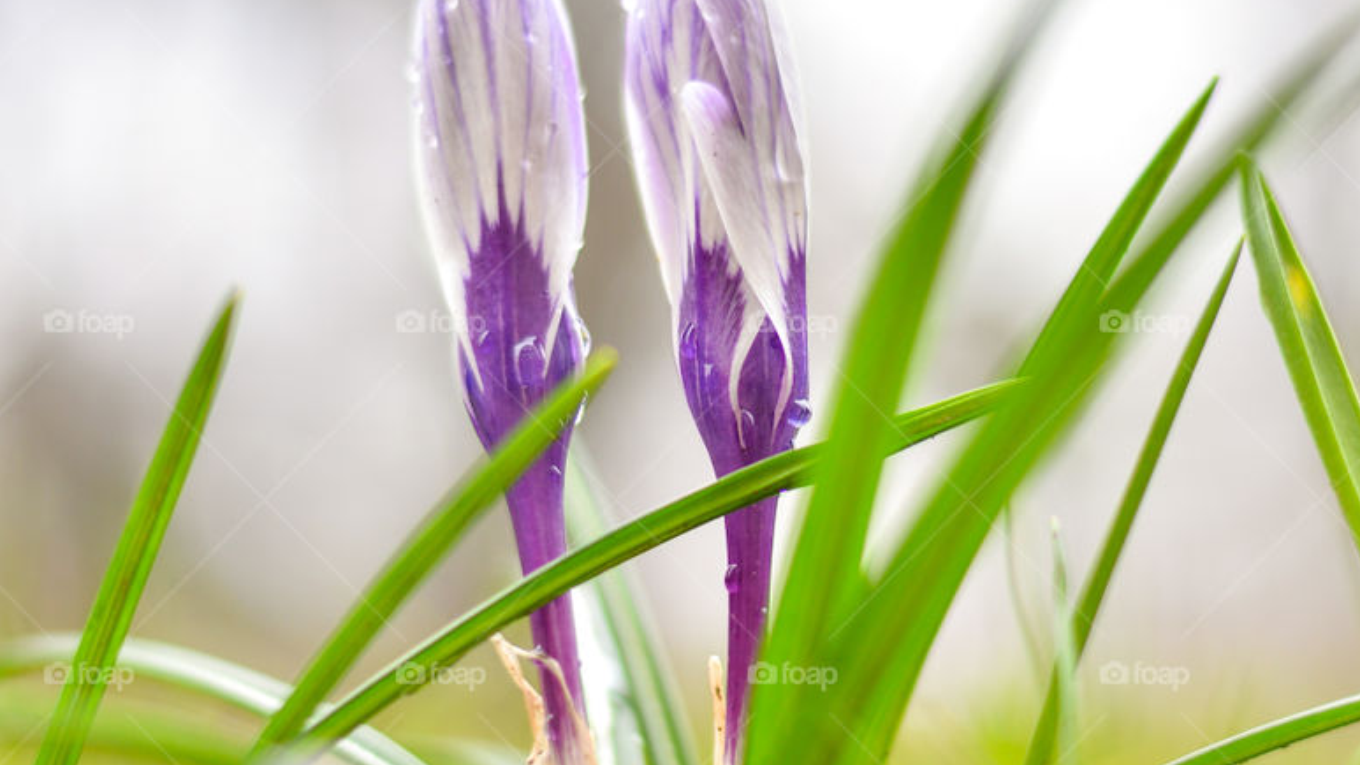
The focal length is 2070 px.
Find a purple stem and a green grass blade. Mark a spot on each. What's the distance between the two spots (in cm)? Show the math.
Purple stem: pixel (556, 612), depth ~ 13.7 cm
Green grass blade: pixel (901, 628), depth ~ 12.2 cm
Offset in the image plane ~ 2.1 cm
Depth offset = 13.7 - 12.2 = 1.5 cm
Distance = sqrt(offset in the image plane**2 + depth offset**2) = sqrt(2.1**2 + 1.5**2) = 2.6 cm
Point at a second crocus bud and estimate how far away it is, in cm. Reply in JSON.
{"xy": [507, 206], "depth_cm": 13.8}
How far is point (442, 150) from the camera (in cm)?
13.7
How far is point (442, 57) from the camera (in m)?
0.136
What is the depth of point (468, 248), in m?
0.138
